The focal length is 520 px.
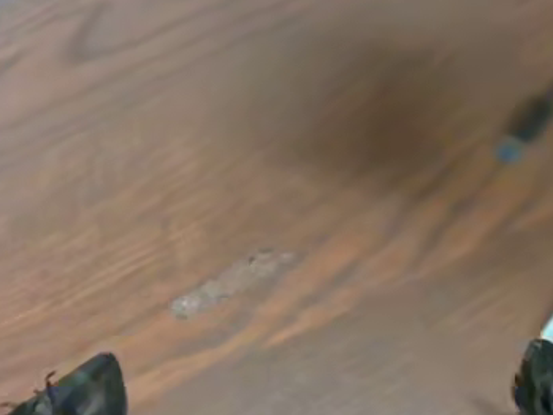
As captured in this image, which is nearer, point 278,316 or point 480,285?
point 480,285

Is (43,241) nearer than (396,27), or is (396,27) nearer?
(396,27)

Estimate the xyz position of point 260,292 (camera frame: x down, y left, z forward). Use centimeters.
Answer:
(5.0, 0.9, 30.5)

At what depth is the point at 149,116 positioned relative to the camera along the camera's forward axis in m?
0.36

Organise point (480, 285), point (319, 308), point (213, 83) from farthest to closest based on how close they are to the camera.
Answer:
point (213, 83) → point (319, 308) → point (480, 285)

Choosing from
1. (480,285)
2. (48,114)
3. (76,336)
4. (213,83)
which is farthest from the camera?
(48,114)

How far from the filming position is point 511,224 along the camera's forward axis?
27.7cm

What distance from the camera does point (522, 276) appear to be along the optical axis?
0.27 meters

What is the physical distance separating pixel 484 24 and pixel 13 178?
0.34 m

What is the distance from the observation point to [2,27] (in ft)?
1.39

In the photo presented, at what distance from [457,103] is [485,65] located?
30mm

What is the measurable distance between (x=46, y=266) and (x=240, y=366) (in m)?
0.15

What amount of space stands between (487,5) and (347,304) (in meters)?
0.21

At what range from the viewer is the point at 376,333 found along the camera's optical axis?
28.0cm

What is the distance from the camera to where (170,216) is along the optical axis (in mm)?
335

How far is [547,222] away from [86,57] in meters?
0.33

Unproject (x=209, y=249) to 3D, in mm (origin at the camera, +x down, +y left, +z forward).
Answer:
(26, 40, 321)

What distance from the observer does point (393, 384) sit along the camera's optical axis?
0.27 m

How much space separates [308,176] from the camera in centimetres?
31.7

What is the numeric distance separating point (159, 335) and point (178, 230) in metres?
0.07

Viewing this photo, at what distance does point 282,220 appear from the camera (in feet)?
1.03

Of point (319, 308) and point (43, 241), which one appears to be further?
point (43, 241)

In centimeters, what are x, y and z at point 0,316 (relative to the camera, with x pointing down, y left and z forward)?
(7.2, 18.1, 34.8)
